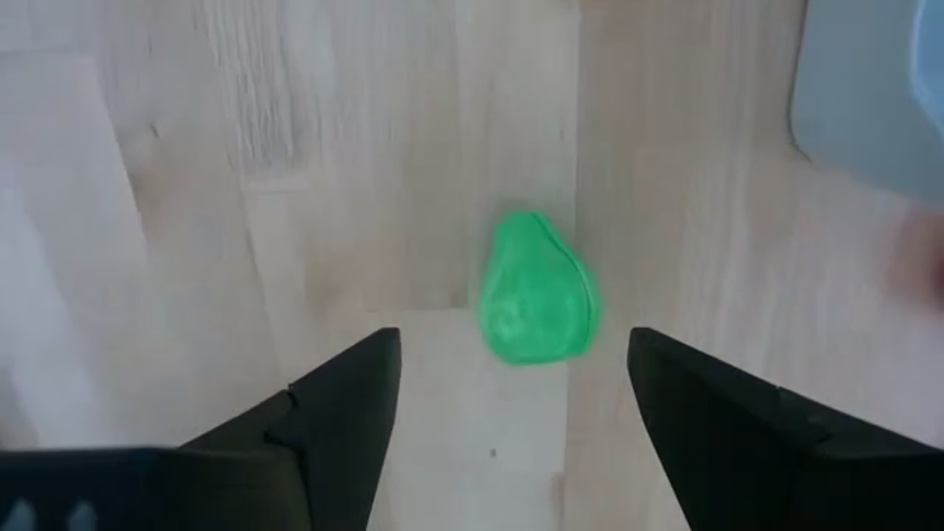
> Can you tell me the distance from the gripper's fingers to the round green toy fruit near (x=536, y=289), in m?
0.065 m, roughly.
